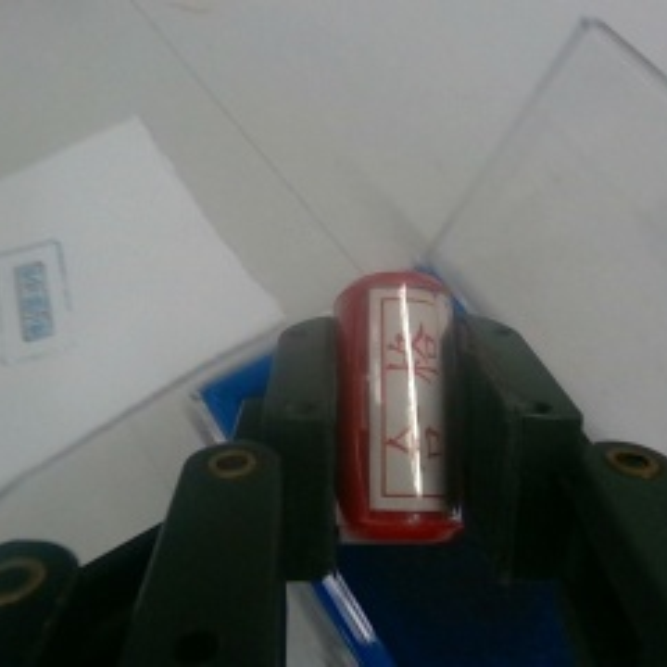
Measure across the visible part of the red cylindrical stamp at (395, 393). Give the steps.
Real size ≈ 4.2 cm
Edges: (391, 273), (401, 539)
Size in pixels = sqrt((401 - 391)^2 + (539 - 273)^2) = 266 px
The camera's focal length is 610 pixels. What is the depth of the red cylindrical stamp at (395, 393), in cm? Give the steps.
Distance = focal length * real size / size in pixels = 610 * 4.2 / 266 = 9.6 cm
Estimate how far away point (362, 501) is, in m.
0.087
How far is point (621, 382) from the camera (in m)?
0.198
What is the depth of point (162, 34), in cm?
26.1
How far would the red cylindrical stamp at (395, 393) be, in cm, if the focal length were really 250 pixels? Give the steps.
Distance = focal length * real size / size in pixels = 250 * 4.2 / 266 = 3.9 cm
